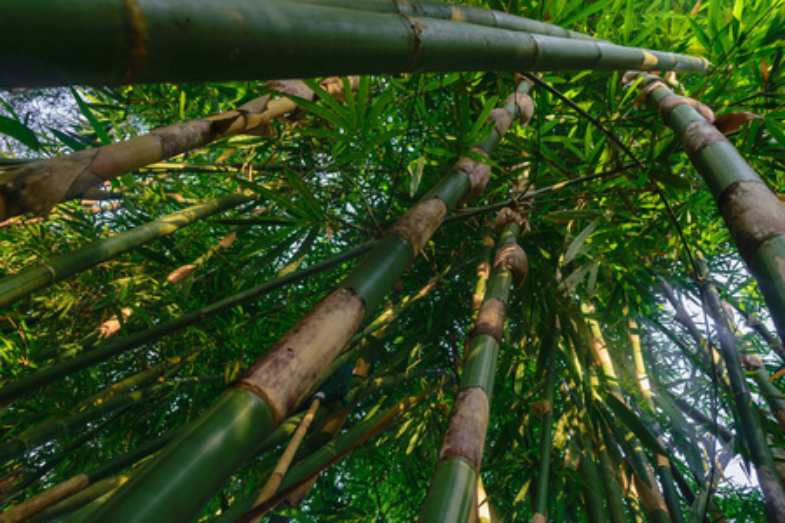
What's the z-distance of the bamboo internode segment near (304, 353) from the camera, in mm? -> From where the picture was taken, the bamboo internode segment near (304, 353) is about 856 mm away.
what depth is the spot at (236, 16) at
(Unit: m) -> The z-distance from the camera to the spot at (236, 16) is 0.70 m.
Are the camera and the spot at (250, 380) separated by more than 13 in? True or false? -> true
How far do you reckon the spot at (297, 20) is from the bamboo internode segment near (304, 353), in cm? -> Measured in 3D, the distance from the spot at (297, 20) to the bamboo internode segment near (304, 353) is 44 cm.
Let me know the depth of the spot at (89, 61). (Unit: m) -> The spot at (89, 61) sits 0.64 m from the camera.
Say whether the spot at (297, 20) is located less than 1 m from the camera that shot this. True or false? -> true
